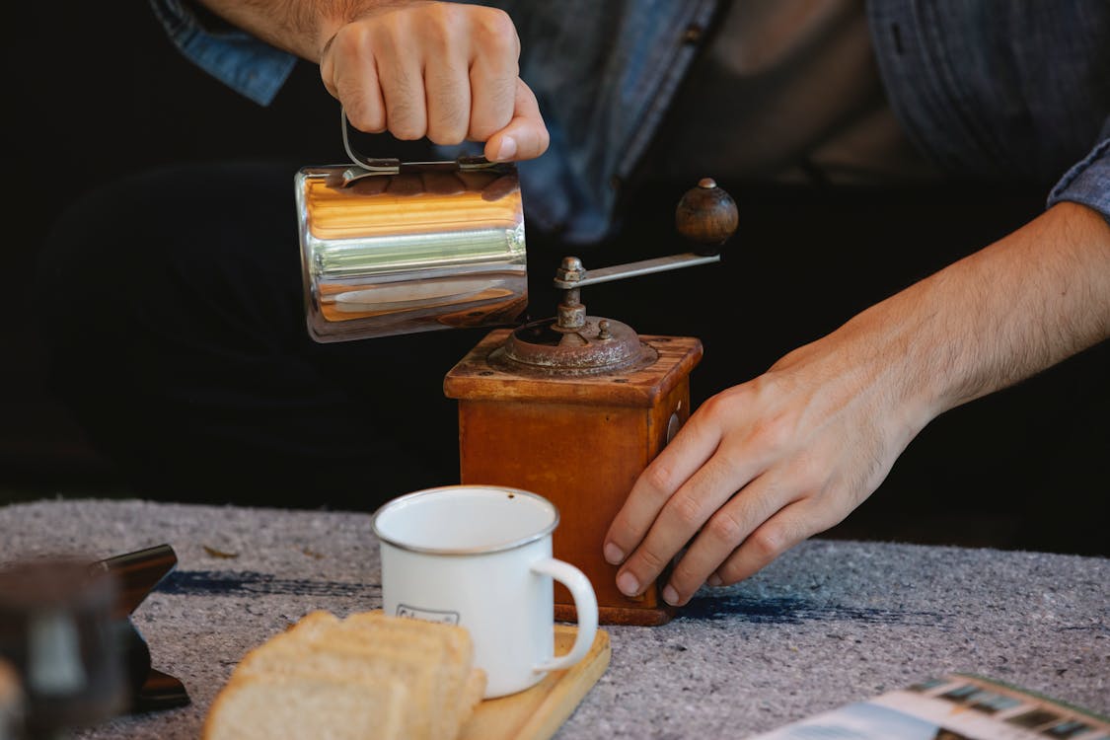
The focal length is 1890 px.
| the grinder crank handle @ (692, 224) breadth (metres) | 0.028 |
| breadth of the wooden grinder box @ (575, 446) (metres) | 0.111 |
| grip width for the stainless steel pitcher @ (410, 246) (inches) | 4.0 |
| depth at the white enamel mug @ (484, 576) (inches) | 30.0 |
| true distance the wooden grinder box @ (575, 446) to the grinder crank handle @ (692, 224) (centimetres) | 11.9 |
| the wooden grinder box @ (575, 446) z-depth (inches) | 34.0 |
